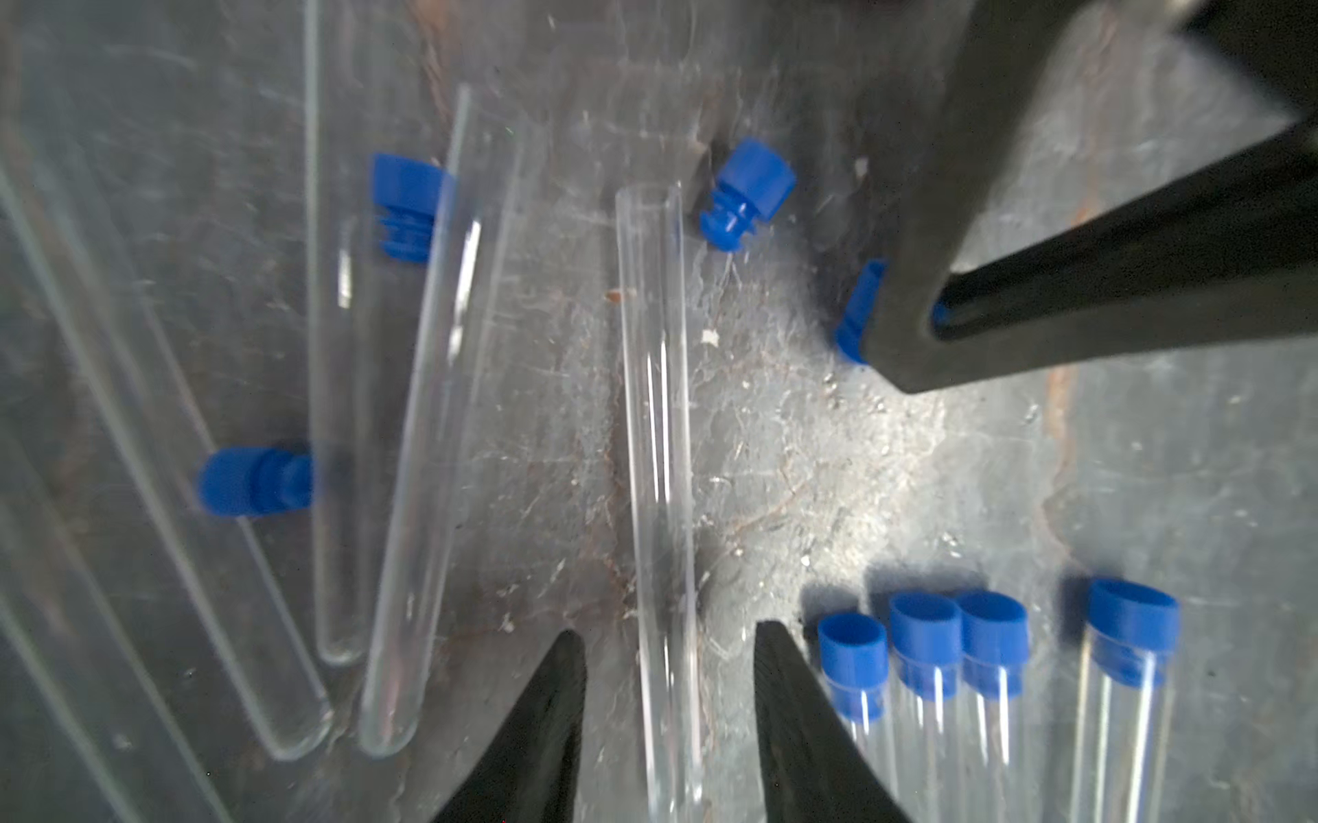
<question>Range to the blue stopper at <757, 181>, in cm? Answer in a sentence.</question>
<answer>From the viewpoint of this photo, the blue stopper at <757, 181> is 10.3 centimeters away.</answer>
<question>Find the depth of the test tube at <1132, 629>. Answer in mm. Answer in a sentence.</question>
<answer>The distance between the lens and the test tube at <1132, 629> is 106 millimeters.</answer>
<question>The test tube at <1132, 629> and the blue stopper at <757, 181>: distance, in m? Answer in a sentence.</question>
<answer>The straight-line distance between the test tube at <1132, 629> and the blue stopper at <757, 181> is 0.130 meters.</answer>
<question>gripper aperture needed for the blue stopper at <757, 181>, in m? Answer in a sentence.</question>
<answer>The true width of the blue stopper at <757, 181> is 0.015 meters.</answer>
